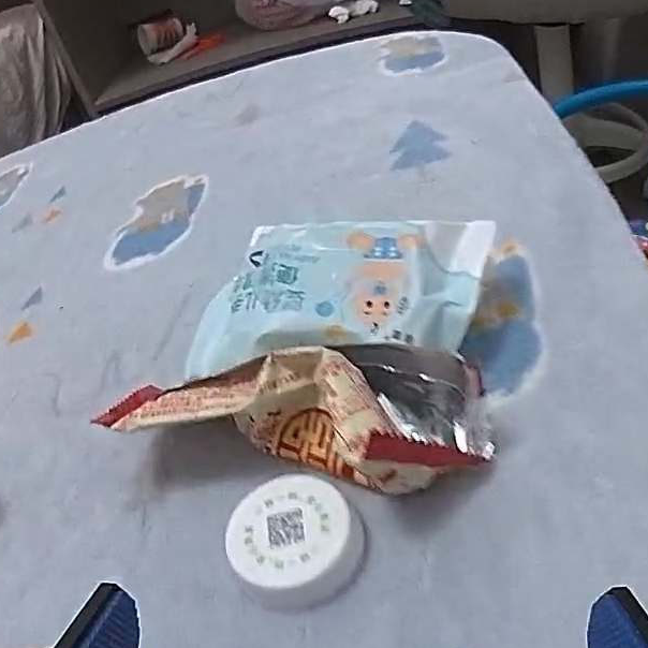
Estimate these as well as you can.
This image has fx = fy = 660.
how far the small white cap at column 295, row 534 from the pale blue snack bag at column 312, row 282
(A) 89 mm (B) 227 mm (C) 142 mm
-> A
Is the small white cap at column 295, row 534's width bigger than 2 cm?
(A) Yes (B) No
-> A
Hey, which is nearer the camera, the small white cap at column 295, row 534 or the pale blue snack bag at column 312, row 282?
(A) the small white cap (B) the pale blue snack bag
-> A
